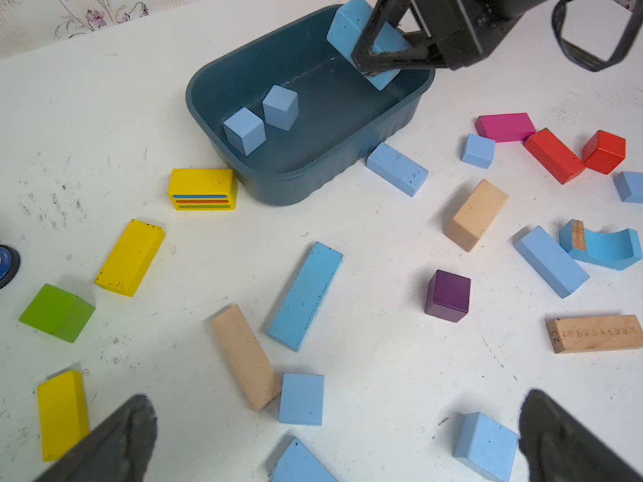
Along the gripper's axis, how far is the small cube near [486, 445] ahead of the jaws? approx. 0.092 m
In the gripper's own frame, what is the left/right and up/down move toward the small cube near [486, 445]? right: 0.100 m, down: 0.165 m
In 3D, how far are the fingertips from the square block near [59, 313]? approx. 0.286 m
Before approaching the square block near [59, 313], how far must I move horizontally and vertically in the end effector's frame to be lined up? left: 0.214 m, down: 0.110 m
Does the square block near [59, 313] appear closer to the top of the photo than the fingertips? yes
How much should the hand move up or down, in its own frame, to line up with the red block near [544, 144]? down: 0.045 m
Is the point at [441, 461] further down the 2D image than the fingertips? yes
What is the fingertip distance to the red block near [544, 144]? approx. 0.408 m
